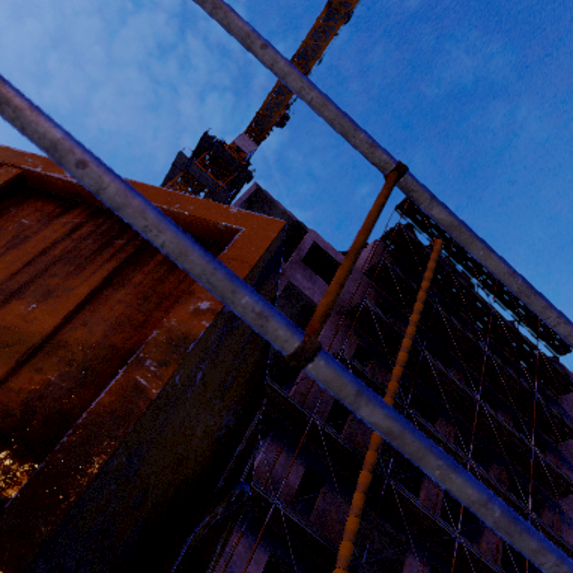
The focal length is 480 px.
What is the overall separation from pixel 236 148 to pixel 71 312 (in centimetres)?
5044

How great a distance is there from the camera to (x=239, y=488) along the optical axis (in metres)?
1.72

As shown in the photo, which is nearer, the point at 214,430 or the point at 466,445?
the point at 214,430

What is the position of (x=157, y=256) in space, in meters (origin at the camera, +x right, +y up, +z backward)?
(-0.41, 0.09, -1.47)

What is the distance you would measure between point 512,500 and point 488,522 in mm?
27050

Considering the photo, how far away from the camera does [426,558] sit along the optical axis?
20190 millimetres

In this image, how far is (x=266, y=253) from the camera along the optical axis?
146 cm

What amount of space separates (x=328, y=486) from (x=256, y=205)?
643 inches

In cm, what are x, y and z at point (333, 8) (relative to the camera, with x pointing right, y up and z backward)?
(337, 2251, -4400)

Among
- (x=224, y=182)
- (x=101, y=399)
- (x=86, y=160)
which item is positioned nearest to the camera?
(x=86, y=160)

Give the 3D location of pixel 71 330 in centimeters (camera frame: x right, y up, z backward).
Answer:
(-56, -11, -119)

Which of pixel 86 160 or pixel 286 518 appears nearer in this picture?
pixel 86 160

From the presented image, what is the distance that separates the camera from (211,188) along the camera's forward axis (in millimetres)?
42180

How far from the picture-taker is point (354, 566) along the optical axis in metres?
16.2

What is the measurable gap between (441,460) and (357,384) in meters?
0.14

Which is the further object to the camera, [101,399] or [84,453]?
[101,399]

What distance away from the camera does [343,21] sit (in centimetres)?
4374

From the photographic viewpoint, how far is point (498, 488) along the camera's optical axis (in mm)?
23375

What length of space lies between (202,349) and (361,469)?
2041 centimetres

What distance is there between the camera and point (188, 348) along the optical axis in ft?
3.58

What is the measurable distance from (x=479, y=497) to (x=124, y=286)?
1.06 metres

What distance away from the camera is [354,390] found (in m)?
0.56

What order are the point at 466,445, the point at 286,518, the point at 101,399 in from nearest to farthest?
the point at 101,399
the point at 286,518
the point at 466,445
